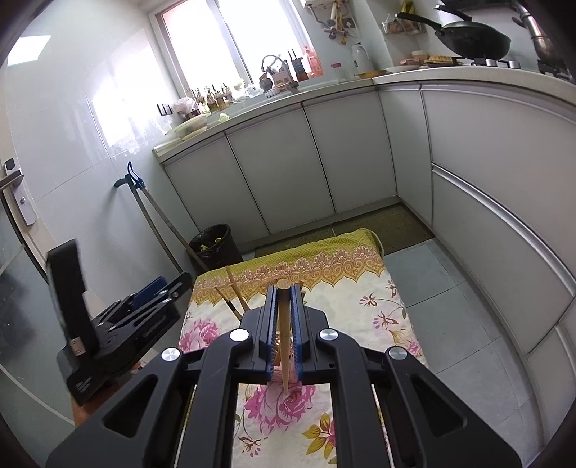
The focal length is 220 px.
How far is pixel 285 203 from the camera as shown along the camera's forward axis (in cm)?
121.5

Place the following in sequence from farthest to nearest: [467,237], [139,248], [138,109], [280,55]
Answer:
1. [280,55]
2. [138,109]
3. [139,248]
4. [467,237]

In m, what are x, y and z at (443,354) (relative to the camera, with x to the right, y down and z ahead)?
(0.528, 0.384, 0.515)

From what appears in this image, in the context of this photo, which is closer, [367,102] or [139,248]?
[139,248]

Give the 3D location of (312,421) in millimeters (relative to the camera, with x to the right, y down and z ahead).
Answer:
(52, 331, 298)

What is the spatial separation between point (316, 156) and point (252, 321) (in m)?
1.092

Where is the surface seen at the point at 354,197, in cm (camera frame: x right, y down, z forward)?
(39.9, -23.1, 121.0)

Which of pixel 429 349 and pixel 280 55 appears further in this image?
pixel 280 55

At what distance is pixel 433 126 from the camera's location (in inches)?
22.93

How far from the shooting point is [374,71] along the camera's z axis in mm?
1035

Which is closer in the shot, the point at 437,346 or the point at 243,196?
the point at 437,346

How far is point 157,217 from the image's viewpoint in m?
0.922

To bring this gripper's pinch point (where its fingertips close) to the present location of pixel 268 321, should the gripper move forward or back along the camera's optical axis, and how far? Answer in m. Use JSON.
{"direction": "back", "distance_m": 0.042}

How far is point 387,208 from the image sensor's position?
50.03 inches

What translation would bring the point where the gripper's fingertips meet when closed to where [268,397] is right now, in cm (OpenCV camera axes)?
(-3.4, 28.6, 23.6)

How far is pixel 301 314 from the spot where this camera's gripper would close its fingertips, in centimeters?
3.9

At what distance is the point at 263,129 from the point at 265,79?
27.47 inches

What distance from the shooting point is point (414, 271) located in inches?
33.03

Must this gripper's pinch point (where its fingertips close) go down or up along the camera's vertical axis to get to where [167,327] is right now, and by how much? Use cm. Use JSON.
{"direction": "down", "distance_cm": 3.3}

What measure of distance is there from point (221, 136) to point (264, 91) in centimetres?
66.8

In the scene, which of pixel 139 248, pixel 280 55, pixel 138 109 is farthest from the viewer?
pixel 280 55

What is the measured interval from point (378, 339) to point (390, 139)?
40.35 inches

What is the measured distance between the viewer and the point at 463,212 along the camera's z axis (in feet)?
1.943

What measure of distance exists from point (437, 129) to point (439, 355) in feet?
2.526

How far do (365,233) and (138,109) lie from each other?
1296 mm

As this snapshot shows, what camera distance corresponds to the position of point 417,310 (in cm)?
69.8

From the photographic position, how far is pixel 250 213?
1237 millimetres
